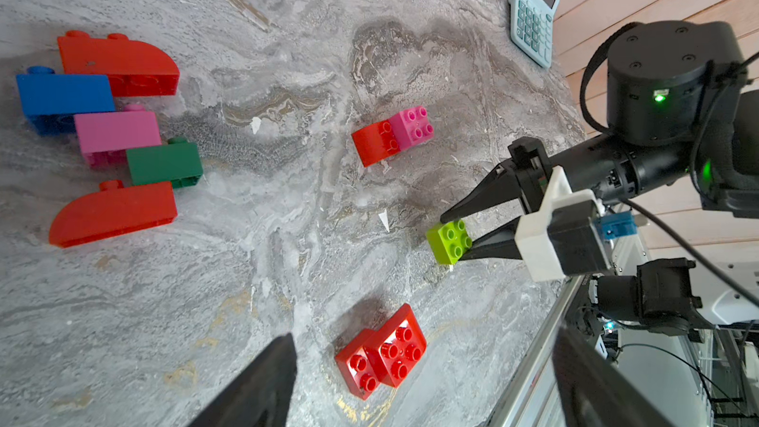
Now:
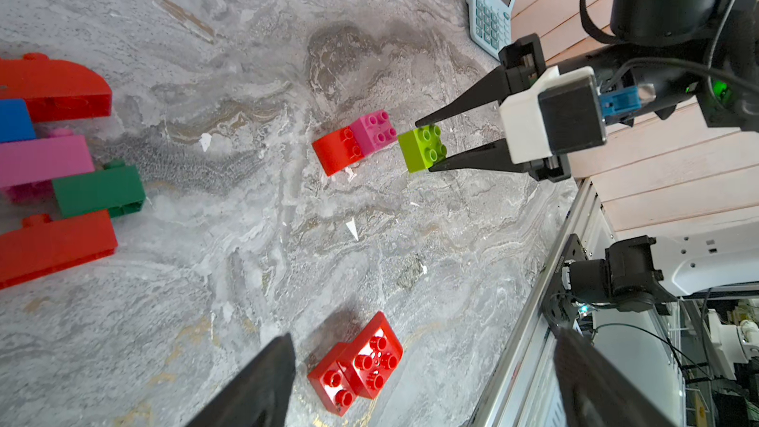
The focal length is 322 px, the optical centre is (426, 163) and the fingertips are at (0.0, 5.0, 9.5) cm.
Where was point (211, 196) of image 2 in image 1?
[257, 176]
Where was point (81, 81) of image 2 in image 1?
[155, 62]
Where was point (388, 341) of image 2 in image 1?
[413, 333]
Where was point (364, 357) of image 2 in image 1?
[389, 345]
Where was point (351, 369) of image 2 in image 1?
[376, 355]
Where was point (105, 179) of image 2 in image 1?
[170, 153]
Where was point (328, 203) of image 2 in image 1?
[363, 193]
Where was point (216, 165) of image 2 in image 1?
[263, 148]
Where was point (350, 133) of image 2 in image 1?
[388, 127]
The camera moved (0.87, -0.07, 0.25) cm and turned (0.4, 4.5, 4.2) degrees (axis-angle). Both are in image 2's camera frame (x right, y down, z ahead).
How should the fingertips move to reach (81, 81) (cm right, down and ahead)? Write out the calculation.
In image 1: (155, 62)
Lens distortion: small
Corrected for the turn = (155, 62) rotated by (-0.4, -4.5, -4.2) degrees = (102, 80)
Shift in x = 102 - 81 = 21 px
Pixels from centre = 102 - 426 = -324 px
Depth = (focal length * move right - pixels from centre * move ahead) / shift = (322 * 0.87 - (-324) * 0.25) / 21 = (280.14 - (-81)) / 21 = 361.14 / 21 = 17.2 cm
Right of the camera ~ -18.4 cm
Down from the camera ~ -4.1 cm
From the fingertips = (right, down, depth) - fingertips = (-18.4, -4.1, 17.2) - (0.0, 5.0, 9.5) = (-18.4, -9.1, 7.7) cm
If I closed now, would that point be between the fingertips? no
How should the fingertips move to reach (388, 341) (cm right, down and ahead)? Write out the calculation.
In image 1: (413, 333)
Lens distortion: small
Corrected for the turn = (413, 333) rotated by (-0.4, -4.5, -4.2) degrees = (400, 338)
Shift in x = 400 - 388 = 12 px
Pixels from centre = 400 - 426 = -26 px
Depth = (focal length * move right - pixels from centre * move ahead) / shift = (322 * 0.87 - (-26) * 0.25) / 12 = (280.14 - (-6.5)) / 12 = 286.64 / 12 = 23.9 cm
Right of the camera ~ -2.8 cm
Down from the camera ~ 12.4 cm
From the fingertips = (right, down, depth) - fingertips = (-2.8, 12.4, 23.9) - (0.0, 5.0, 9.5) = (-2.8, 7.4, 14.4) cm
If I closed now, would that point be between the fingertips? no
